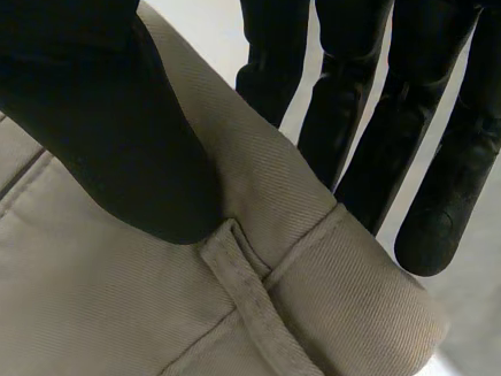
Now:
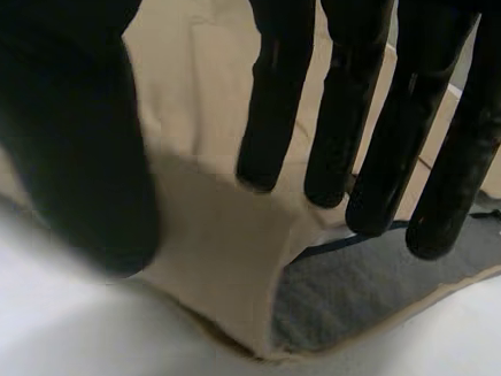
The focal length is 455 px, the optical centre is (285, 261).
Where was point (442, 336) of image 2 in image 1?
out of view
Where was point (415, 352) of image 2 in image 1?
out of view
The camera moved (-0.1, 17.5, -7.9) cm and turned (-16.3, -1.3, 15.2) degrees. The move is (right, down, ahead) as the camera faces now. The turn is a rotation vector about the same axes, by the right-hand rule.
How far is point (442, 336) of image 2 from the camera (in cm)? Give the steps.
In image 1: out of view, so can't triangulate
Depth by eye ≈ 19.9 cm
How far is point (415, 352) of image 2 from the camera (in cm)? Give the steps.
In image 1: out of view, so can't triangulate
Depth by eye ≈ 18.5 cm
